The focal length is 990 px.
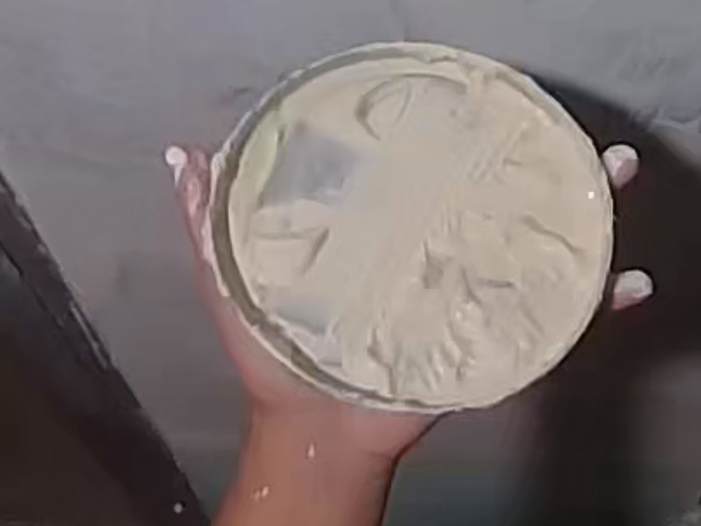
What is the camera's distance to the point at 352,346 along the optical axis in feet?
1.22

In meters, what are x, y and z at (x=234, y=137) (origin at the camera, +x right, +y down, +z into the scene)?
(-0.046, -0.050, 0.396)

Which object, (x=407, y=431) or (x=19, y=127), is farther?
(x=19, y=127)

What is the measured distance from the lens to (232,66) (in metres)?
0.51

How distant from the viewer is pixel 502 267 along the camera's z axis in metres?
0.38

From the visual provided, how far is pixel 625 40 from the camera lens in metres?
0.47

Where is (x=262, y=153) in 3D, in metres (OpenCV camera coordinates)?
(-0.035, -0.044, 0.400)

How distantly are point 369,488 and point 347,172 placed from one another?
4.94 inches

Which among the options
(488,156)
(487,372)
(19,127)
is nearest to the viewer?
(487,372)

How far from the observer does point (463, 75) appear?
1.344 ft

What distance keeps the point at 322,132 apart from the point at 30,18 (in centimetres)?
19.8

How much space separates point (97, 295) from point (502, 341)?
18.60 inches

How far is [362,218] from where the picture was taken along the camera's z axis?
39.0 centimetres

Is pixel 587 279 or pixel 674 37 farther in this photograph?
pixel 674 37

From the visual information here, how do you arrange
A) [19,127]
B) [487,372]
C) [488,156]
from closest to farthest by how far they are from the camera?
1. [487,372]
2. [488,156]
3. [19,127]

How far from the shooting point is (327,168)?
1.314ft

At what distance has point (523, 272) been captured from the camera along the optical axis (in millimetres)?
380

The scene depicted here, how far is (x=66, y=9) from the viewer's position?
50.3 centimetres

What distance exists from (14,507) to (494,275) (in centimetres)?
167.3

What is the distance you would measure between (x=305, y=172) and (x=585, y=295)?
0.395ft

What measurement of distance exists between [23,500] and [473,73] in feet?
5.50

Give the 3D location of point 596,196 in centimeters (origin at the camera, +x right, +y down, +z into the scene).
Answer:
(9.5, -2.6, 38.3)

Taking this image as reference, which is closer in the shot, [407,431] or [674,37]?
[407,431]
